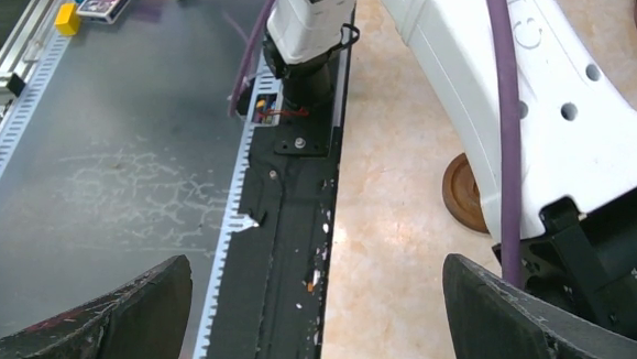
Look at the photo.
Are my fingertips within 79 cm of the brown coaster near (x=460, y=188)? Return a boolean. true
